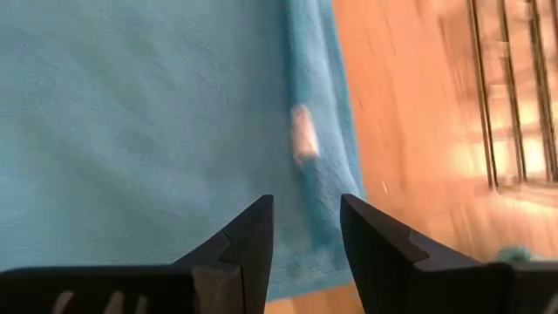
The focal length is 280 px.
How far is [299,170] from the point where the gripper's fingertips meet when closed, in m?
0.036

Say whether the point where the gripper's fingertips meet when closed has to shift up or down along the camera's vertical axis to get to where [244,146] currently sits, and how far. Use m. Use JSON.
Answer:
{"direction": "up", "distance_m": 0.024}

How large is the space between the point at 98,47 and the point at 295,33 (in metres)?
0.090

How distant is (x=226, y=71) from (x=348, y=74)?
0.066 metres

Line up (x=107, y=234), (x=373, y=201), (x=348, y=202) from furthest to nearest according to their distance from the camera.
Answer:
(x=373, y=201) → (x=107, y=234) → (x=348, y=202)

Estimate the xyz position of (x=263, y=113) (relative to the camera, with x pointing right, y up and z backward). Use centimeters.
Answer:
(-1.1, 2.2, -14.1)

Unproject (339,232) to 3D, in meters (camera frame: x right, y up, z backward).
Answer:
(0.027, -0.037, -0.140)

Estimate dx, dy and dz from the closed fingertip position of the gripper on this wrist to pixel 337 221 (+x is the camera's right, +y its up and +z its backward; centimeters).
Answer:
(1.5, -1.3, -3.1)

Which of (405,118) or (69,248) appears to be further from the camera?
(405,118)

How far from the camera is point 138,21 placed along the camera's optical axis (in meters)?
0.128

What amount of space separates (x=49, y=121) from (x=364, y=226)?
129 mm

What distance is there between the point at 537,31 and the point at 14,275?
292mm

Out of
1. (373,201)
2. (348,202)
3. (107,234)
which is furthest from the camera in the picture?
(373,201)

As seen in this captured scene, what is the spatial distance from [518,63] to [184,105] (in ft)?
0.727

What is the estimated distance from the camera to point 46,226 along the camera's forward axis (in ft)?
0.367

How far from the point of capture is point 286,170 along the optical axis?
0.465 ft

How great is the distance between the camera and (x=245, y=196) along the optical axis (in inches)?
5.32

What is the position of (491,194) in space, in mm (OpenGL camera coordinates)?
(131, -23, -178)

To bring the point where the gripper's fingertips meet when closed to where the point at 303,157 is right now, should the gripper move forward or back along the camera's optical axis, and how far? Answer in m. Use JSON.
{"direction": "forward", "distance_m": 0.030}

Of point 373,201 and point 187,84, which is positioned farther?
point 373,201

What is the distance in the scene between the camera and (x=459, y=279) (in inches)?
1.78

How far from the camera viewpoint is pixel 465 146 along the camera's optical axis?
6.90 inches

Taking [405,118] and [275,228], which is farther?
[405,118]

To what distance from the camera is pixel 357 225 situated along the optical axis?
8.8 cm

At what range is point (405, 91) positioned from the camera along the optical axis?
0.545ft

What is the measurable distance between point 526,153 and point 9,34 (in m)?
0.289

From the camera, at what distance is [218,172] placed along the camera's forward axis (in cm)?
13.2
